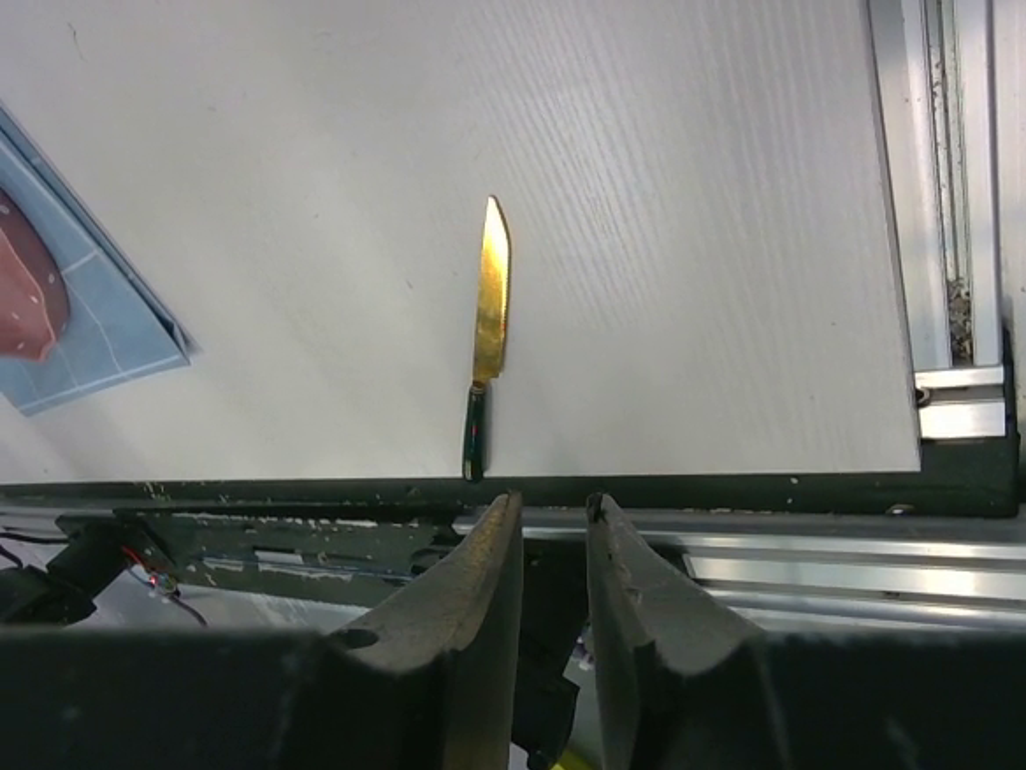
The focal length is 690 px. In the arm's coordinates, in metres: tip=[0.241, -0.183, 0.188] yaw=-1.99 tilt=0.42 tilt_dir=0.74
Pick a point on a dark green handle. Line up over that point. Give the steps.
Dark green handle: pixel (478, 394)
Going straight down, the gripper lands at: (722, 194)
Gap right in the picture: about -0.119 m
Gap up in the picture: about -0.138 m
Picture right, in the arm's axes = (cos(yaw), sin(yaw)) = (cos(-1.99), sin(-1.99)) = (-0.407, -0.913)
Picture up, in the arm's axes = (-sin(yaw), cos(yaw)) = (0.913, -0.407)
Move = gap right * picture right + gap up * picture up = -0.119 * (-0.407, -0.913) + (-0.138) * (0.913, -0.407) = (-0.078, 0.165) m
Goal = tip + move = (0.241, -0.183) + (-0.078, 0.165) = (0.163, -0.018) m
Distance to move = sqrt((-0.078)^2 + 0.165^2) = 0.183 m
Lined up already (within 0.02 m)? 0.183 >= 0.02, so no
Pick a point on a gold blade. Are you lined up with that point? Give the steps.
Gold blade: pixel (494, 254)
Going straight down, the gripper lands at: (722, 194)
Gap right in the picture: about -0.105 m
Gap up in the picture: about -0.048 m
Picture right, in the arm's axes = (cos(yaw), sin(yaw)) = (cos(-1.99), sin(-1.99)) = (-0.407, -0.913)
Picture up, in the arm's axes = (-sin(yaw), cos(yaw)) = (0.913, -0.407)
Move = gap right * picture right + gap up * picture up = -0.105 * (-0.407, -0.913) + (-0.048) * (0.913, -0.407) = (-0.001, 0.115) m
Goal = tip + move = (0.241, -0.183) + (-0.001, 0.115) = (0.240, -0.068) m
Distance to move = sqrt((-0.001)^2 + 0.115^2) = 0.115 m
Lined up (within 0.02 m)? 0.115 >= 0.02, so no
